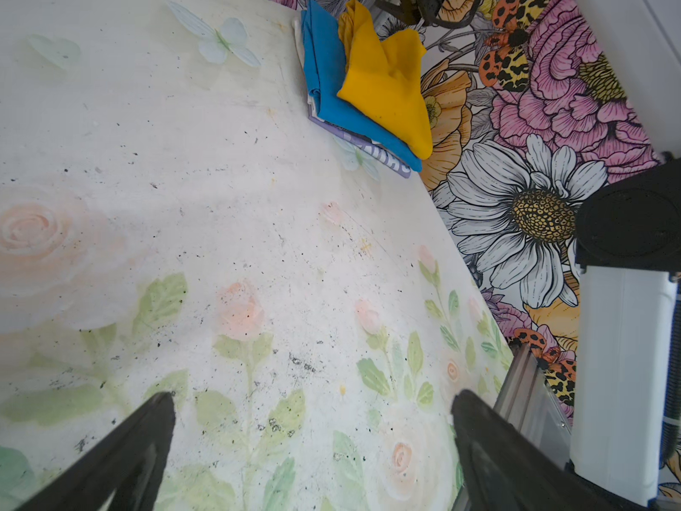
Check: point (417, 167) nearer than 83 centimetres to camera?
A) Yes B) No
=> A
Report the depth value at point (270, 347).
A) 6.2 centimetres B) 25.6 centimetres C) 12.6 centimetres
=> B
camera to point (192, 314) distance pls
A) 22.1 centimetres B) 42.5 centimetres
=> A
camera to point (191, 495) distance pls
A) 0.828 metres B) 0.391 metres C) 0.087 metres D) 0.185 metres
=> D
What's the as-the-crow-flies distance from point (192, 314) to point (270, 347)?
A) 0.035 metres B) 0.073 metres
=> B
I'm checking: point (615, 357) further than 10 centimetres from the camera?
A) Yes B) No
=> A
